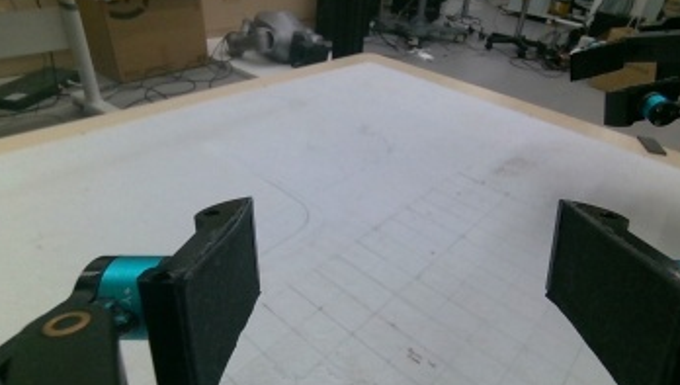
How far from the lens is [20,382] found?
0.168 feet

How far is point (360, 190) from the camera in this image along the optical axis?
33.7 centimetres

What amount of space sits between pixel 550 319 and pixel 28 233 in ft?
1.051

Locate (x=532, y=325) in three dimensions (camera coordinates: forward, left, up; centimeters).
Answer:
(23.2, -10.9, -7.5)

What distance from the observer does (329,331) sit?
222 mm

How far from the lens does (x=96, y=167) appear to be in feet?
1.117

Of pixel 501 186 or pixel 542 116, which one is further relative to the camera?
pixel 542 116

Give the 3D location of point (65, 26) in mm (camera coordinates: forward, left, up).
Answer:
(1666, 1035, 627)

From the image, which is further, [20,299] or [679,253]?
[679,253]

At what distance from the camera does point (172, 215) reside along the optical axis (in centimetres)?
29.5

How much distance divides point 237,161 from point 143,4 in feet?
7.198

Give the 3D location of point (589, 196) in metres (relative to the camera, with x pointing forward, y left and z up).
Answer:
(0.355, -0.216, -0.003)

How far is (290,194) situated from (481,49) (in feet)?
11.668

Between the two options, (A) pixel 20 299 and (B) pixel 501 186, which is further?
(B) pixel 501 186

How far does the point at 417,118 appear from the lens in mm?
468

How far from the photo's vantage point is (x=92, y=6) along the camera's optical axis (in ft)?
6.788

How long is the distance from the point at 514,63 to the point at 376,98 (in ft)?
10.295

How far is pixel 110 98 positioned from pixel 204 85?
45.5 centimetres

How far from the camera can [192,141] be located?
385 millimetres

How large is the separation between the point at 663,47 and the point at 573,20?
3.863 m

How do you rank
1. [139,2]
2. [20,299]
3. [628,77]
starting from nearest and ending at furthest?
1. [20,299]
2. [139,2]
3. [628,77]

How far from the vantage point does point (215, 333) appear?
0.255 feet

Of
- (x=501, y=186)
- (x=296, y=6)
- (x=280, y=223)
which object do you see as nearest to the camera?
(x=280, y=223)
